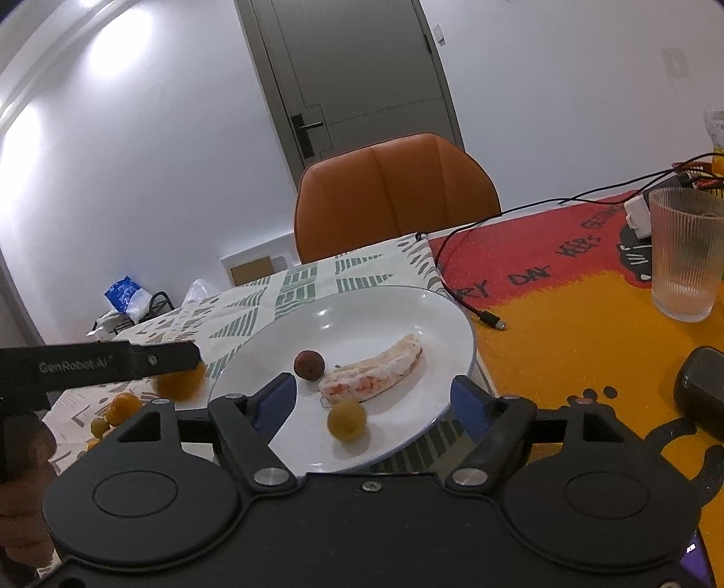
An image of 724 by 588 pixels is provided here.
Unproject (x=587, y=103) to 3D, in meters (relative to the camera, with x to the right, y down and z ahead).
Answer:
(0.520, -0.469, 0.589)

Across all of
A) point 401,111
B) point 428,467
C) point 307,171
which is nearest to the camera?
point 428,467

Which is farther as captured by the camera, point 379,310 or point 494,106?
point 494,106

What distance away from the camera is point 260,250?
5.597ft

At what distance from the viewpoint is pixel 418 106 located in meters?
1.47

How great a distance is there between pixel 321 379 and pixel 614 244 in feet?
1.24

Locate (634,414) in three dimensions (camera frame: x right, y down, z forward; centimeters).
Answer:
(16.7, 7.4, 15.6)

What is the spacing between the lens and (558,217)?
458 millimetres

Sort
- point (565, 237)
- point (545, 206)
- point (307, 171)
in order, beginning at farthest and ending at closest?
point (307, 171) → point (545, 206) → point (565, 237)

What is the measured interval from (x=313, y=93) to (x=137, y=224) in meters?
1.24

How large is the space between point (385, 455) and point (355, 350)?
0.15 meters

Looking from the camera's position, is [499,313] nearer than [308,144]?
Yes

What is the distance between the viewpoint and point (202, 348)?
390mm

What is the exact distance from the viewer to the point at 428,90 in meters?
1.44

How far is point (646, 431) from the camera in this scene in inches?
5.59

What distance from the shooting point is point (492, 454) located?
0.209 feet

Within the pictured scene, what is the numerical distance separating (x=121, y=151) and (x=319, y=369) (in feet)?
6.57

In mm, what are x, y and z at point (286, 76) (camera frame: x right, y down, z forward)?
(-420, -1090, 1361)

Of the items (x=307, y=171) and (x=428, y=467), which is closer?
(x=428, y=467)

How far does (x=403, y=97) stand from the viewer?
145.0 cm

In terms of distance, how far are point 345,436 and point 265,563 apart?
173mm

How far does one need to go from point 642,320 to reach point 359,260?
1.248 ft

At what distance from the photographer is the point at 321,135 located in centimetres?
151.0
